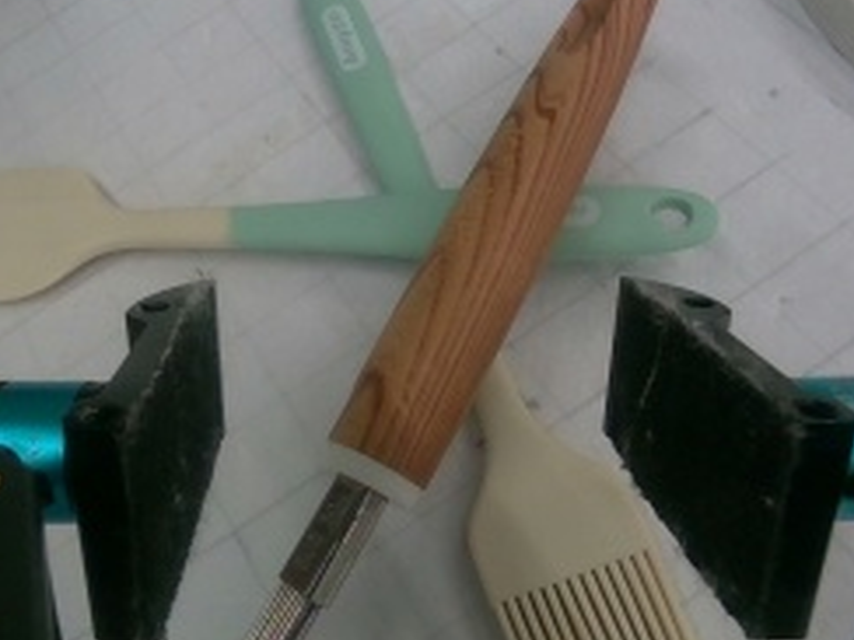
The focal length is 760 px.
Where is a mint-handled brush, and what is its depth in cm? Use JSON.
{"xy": [586, 606], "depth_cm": 13.3}
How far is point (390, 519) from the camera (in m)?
0.155
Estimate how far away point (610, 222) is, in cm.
15.2
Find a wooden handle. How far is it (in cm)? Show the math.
Position in the image: (488, 218)
Edges: (465, 190), (555, 237)
Size in pixels = sqrt((555 - 465)^2 + (237 - 190)^2) = 102 px
Real size: about 1.9 cm
Depth = focal length * real size / size in pixels = 760 * 1.9 / 102 = 14.2 cm
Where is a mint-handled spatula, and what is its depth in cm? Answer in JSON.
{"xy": [8, 236], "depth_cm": 20.6}
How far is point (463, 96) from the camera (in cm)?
19.3
